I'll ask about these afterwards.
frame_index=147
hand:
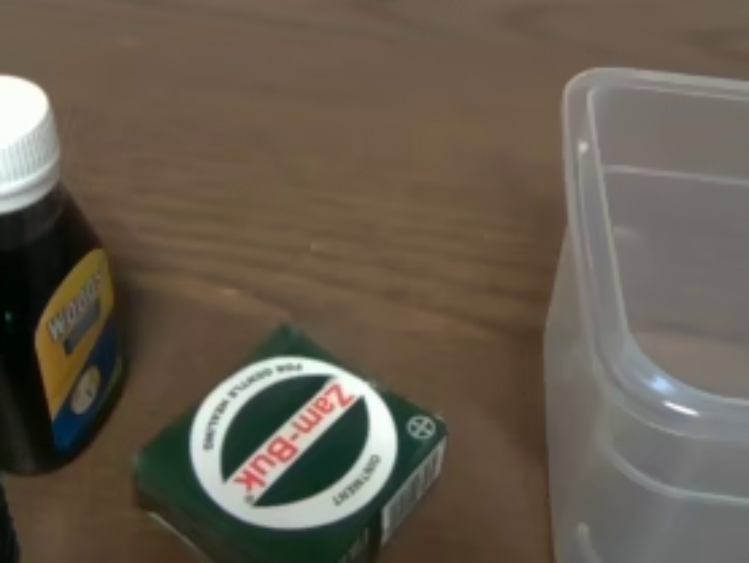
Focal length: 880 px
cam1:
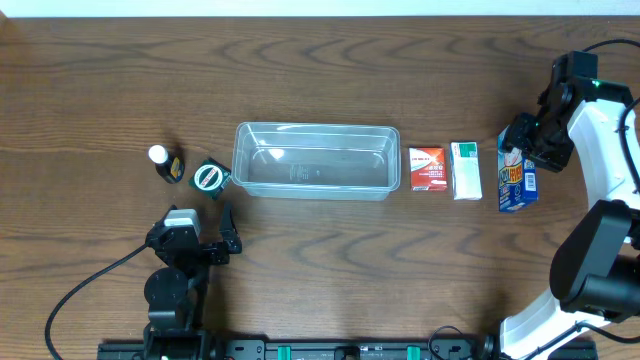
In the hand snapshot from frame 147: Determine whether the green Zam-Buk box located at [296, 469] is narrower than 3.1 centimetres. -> No
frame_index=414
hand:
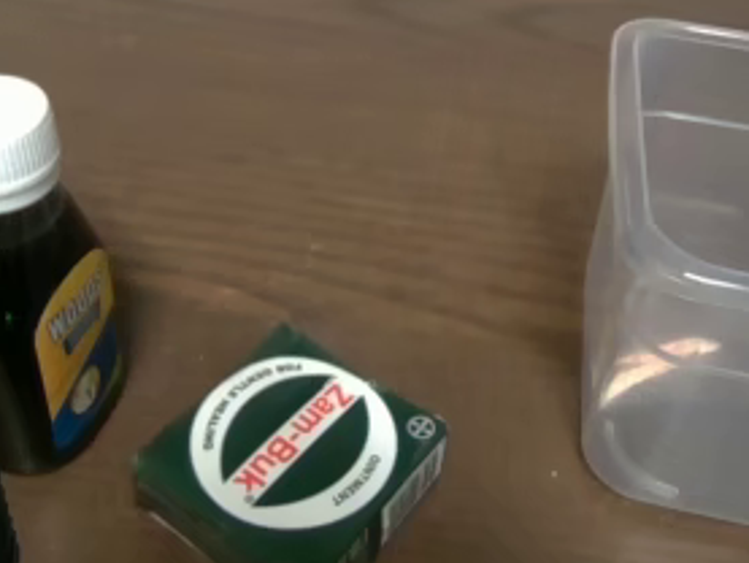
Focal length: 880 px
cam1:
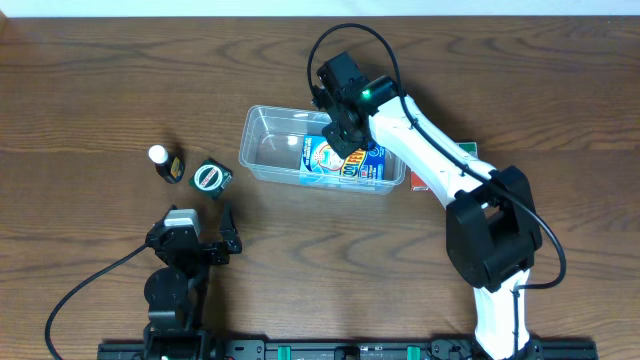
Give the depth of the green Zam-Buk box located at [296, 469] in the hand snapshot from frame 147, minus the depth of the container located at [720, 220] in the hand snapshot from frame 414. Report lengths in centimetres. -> -9.3
